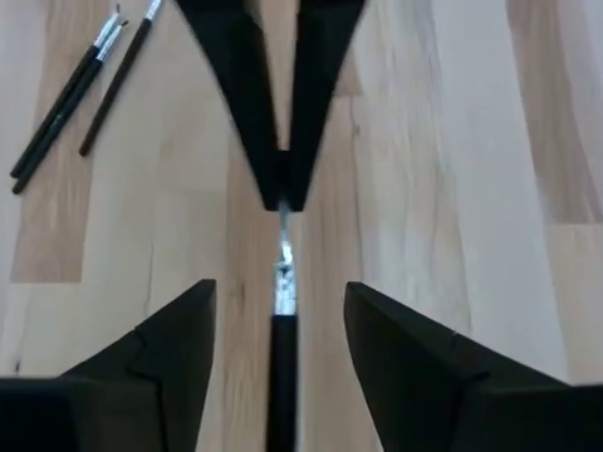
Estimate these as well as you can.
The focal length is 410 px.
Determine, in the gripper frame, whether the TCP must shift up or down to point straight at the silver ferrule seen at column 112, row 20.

up

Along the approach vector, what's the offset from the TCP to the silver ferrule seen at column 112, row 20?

roughly 8.7 in

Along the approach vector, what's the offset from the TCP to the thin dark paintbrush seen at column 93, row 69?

roughly 7.9 in

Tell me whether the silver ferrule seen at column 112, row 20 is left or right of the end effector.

left

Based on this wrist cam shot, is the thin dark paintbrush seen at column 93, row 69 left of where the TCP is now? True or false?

true

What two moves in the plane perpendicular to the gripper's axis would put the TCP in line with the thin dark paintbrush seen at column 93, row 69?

left 4.4 in, up 2.3 in

